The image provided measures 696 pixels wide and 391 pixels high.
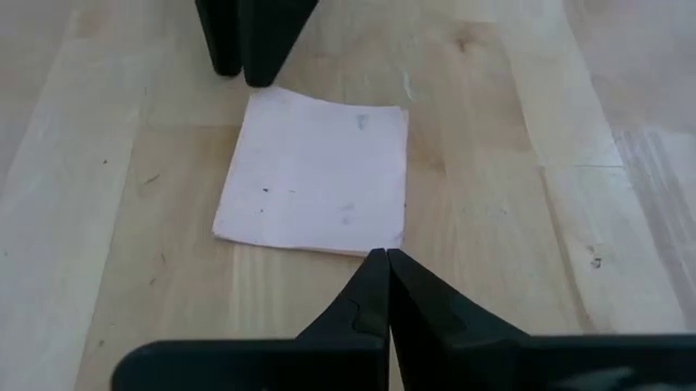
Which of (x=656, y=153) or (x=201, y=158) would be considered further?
(x=656, y=153)

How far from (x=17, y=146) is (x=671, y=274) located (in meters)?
0.291

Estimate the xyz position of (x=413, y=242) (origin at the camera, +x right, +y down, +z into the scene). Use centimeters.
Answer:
(2.7, 1.9, 15.0)

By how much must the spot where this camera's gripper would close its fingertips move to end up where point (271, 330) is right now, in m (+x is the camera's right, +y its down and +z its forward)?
(-0.040, 0.030, 0.021)

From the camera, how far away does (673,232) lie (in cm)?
16.3

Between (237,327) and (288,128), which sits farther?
(288,128)

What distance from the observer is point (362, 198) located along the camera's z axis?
15.5 cm

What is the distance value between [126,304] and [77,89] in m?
0.107

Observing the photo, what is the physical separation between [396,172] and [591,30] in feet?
0.540

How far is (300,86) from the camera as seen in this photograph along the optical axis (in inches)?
6.94

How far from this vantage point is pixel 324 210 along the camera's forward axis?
0.151 meters

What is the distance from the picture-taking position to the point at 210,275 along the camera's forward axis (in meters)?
0.136

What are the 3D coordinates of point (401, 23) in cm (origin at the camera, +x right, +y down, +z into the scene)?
(2.9, -10.1, 20.1)

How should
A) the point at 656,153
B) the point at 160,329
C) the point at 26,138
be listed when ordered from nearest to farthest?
1. the point at 160,329
2. the point at 26,138
3. the point at 656,153

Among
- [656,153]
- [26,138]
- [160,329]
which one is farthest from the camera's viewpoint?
[656,153]

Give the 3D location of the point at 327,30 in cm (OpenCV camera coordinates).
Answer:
(-1.3, -9.3, 19.3)

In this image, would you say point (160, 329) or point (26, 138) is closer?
point (160, 329)

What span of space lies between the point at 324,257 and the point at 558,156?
126 millimetres

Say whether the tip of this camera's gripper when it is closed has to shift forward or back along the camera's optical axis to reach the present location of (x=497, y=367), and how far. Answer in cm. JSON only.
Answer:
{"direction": "back", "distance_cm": 7.0}

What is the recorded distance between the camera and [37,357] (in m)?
0.120

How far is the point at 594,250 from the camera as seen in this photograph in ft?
0.511

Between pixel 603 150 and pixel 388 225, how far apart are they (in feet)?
0.399

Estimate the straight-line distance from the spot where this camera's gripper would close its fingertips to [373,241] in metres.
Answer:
0.038

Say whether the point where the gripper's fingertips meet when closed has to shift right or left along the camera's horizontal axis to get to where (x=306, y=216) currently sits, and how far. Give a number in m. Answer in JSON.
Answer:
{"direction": "left", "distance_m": 0.029}

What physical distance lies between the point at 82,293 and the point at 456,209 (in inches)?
6.02

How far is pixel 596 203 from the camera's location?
0.544 ft

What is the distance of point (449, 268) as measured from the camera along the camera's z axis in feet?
0.481
